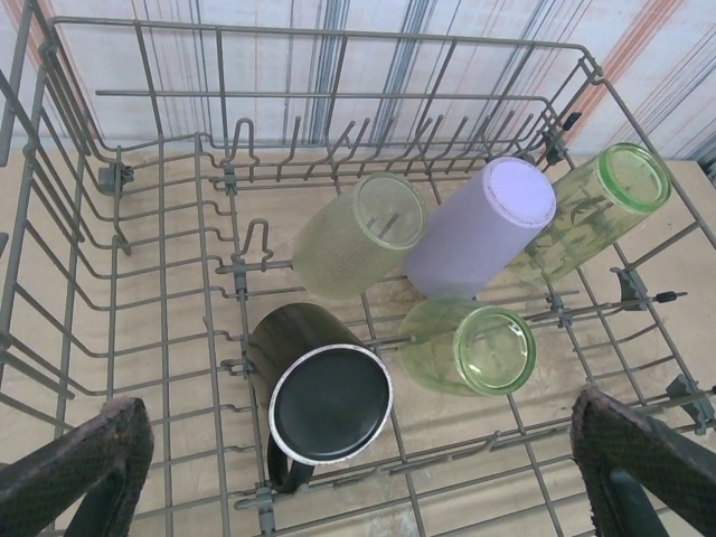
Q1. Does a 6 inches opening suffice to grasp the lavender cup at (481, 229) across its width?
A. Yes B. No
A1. A

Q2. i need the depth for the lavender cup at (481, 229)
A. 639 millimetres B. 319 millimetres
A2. B

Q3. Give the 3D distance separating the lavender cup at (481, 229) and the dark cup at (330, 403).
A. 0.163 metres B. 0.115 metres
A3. A

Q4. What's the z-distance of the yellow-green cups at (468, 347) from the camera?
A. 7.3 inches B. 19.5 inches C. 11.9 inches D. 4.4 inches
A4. C

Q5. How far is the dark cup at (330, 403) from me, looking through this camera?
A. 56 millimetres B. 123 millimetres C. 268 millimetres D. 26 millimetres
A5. C

